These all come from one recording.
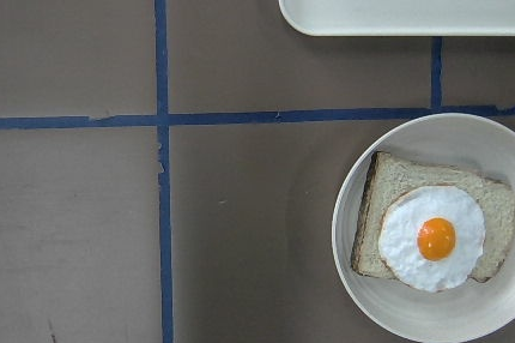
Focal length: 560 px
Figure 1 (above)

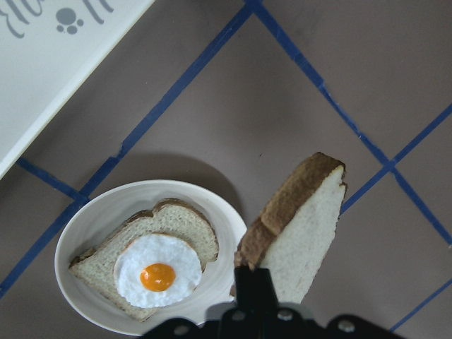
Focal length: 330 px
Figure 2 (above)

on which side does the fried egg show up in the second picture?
Left
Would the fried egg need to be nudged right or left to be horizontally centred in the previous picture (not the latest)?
Left
